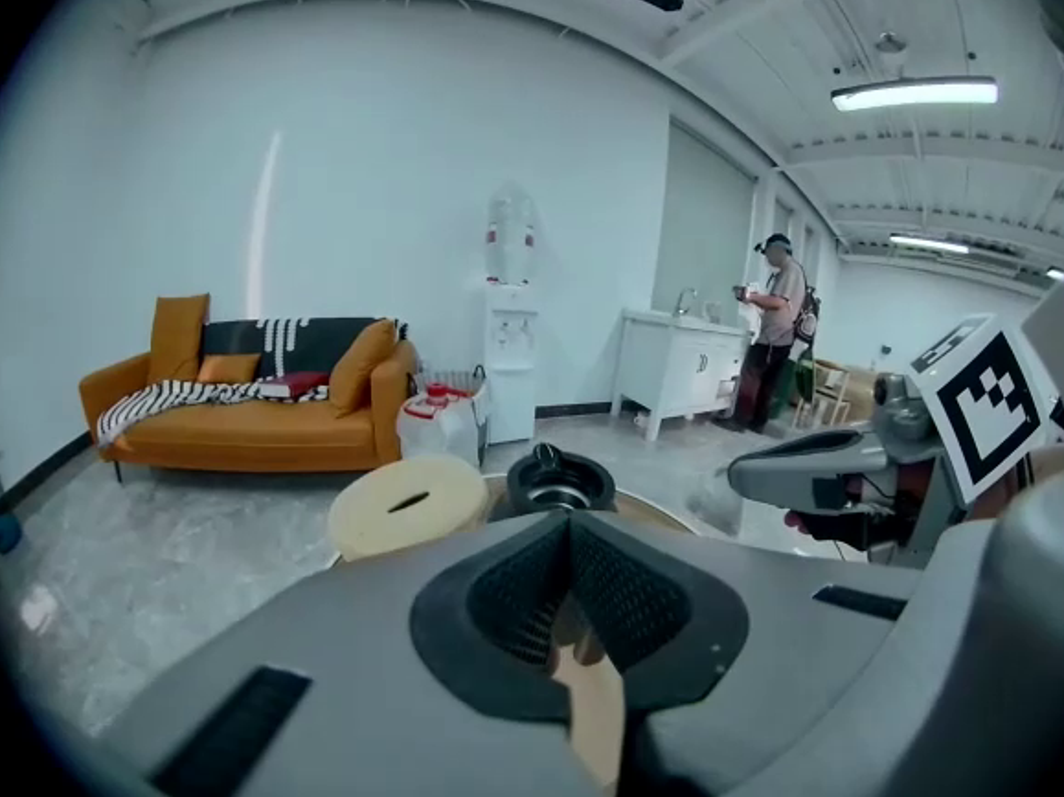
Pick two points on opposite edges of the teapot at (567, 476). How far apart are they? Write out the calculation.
Actual size: about 9.4 cm
Edges: (505, 481), (608, 474)
Apparent size = sqrt((608 - 505)^2 + (481 - 474)^2) = 103 px
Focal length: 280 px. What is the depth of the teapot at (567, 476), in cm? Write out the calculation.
Depth = focal length * actual size / apparent size = 280 * 9.4 / 103 = 25.6 cm
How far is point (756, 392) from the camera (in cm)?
205.4
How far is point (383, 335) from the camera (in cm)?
88.1
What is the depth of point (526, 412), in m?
1.538
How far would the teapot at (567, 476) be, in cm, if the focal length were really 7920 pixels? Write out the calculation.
Depth = focal length * actual size / apparent size = 7920 * 9.4 / 103 = 722.8 cm
